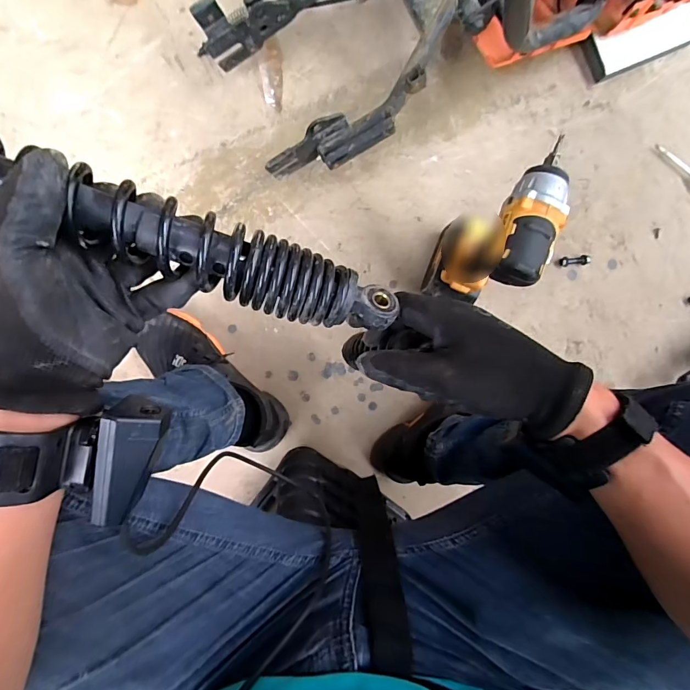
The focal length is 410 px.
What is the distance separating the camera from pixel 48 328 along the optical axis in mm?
199

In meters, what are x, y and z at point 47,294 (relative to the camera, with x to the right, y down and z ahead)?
(-0.146, -0.025, 0.199)

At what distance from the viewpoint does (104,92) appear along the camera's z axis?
620mm

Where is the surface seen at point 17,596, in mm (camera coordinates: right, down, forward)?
(-166, 128, 207)

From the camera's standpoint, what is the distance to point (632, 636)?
293mm

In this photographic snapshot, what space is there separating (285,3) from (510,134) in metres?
0.395

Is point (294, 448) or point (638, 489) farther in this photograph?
point (294, 448)

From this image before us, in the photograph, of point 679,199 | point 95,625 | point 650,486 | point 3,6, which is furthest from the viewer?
point 679,199

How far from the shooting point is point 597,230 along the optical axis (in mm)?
721

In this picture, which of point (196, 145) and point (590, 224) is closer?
point (196, 145)

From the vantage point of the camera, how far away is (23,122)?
61.5 centimetres

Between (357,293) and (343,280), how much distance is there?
15 millimetres

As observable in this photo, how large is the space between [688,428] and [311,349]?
47.0 centimetres

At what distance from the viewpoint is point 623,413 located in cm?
23.4

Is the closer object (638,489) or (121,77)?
(638,489)

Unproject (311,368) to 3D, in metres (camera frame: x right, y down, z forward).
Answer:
(-0.055, 0.038, 0.658)

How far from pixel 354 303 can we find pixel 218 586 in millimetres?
250

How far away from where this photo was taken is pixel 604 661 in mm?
305

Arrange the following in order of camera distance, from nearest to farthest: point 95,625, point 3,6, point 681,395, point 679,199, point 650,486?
point 650,486, point 95,625, point 681,395, point 3,6, point 679,199

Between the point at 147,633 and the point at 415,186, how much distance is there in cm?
65.6

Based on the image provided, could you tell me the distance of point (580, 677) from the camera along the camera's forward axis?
312 mm

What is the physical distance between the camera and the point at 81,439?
8.53 inches

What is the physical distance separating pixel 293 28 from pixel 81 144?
37.6 cm
